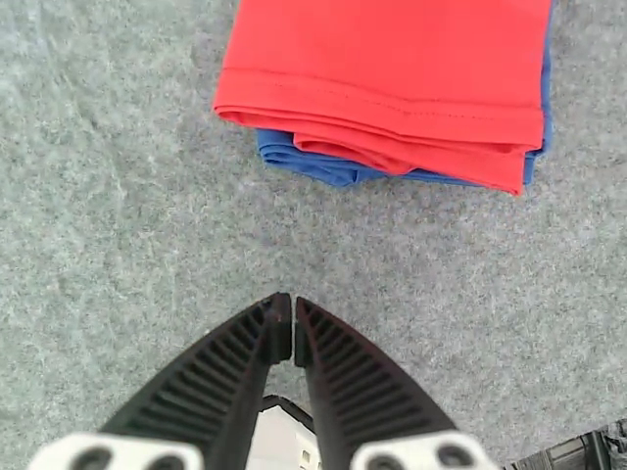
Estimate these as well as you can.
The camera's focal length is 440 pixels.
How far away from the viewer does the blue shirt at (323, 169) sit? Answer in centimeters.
23.0 cm
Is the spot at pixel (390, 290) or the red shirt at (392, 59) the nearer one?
the red shirt at (392, 59)
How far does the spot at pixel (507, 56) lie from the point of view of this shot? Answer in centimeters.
18.1 cm
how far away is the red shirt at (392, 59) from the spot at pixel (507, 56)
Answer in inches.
1.8 in
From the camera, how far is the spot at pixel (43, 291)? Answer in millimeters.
238 mm
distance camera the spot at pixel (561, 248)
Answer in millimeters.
252 mm
